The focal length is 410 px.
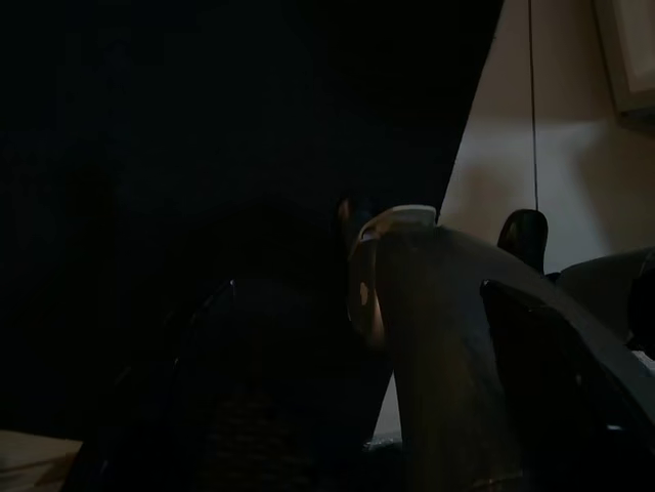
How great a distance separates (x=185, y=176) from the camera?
1.883 ft

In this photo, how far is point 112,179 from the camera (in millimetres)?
566

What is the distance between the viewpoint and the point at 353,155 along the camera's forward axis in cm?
59.3

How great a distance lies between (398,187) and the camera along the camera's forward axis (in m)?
0.608

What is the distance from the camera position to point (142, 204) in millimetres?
573

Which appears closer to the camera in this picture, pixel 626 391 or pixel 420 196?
pixel 626 391

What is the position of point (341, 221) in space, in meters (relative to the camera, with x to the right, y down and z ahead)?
(0.017, -0.036, 0.592)

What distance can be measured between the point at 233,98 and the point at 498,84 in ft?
1.287

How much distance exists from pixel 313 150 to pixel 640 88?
47.0 cm

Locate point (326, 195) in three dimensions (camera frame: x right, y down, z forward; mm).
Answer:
(-3, -75, 597)

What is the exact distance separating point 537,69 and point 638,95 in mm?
140

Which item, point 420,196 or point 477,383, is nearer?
point 477,383

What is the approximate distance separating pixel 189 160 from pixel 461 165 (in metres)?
0.401

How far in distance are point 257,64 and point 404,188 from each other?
27.5 cm

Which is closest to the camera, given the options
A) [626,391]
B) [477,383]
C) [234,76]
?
[626,391]

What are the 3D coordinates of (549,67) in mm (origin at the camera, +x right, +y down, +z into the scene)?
(332, -271, 607)

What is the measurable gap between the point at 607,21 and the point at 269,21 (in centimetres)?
48.3

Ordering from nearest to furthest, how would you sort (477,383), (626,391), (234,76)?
(626,391)
(477,383)
(234,76)

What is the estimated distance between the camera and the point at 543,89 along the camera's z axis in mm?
611

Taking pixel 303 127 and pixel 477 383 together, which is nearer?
pixel 477 383

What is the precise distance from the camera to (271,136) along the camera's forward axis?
57.8 centimetres

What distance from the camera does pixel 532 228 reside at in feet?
2.032

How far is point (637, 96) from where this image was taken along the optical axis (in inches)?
22.48
